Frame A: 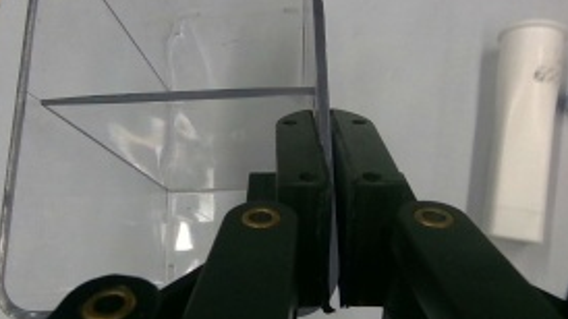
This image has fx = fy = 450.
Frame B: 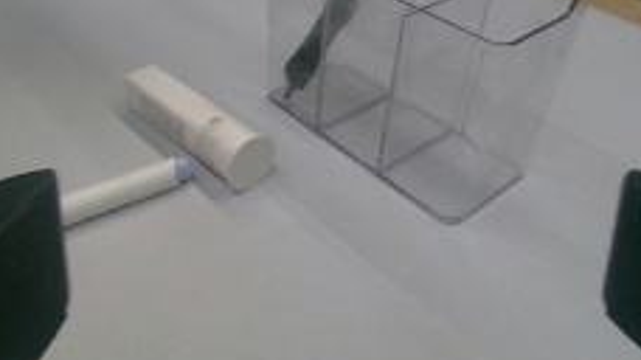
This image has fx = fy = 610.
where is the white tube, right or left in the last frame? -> left
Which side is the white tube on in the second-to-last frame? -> right
